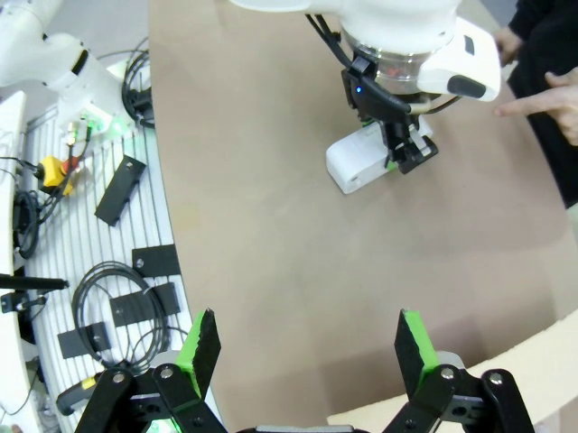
### how far away is the surface at <301, 143> from the camera in this shot
about 18.1 inches

### Depth to the surface at <363, 287>, please.
about 16.2 inches

### How far away from the viewer does the surface at <239, 362> sit?
about 16.1 inches

### In this photo, does the surface at <176, 35> lie less than 40 inches from the point the shot was taken from?
yes

